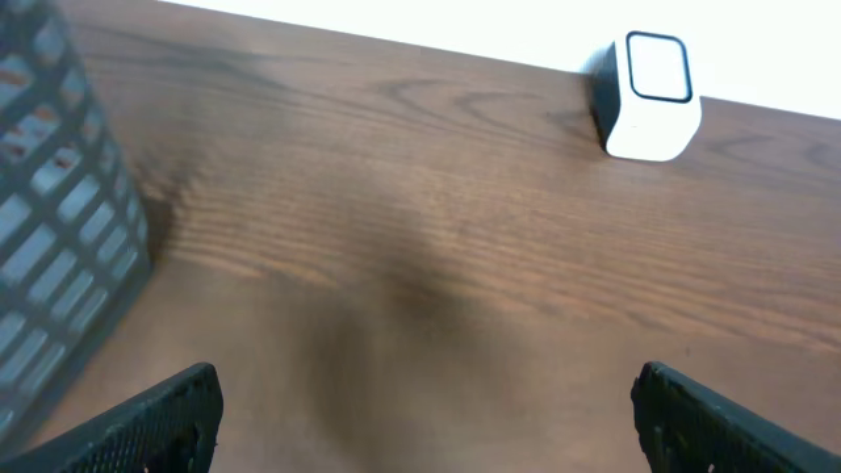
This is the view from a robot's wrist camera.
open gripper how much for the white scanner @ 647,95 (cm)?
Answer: 11.4 cm
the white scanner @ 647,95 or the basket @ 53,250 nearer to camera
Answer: the basket
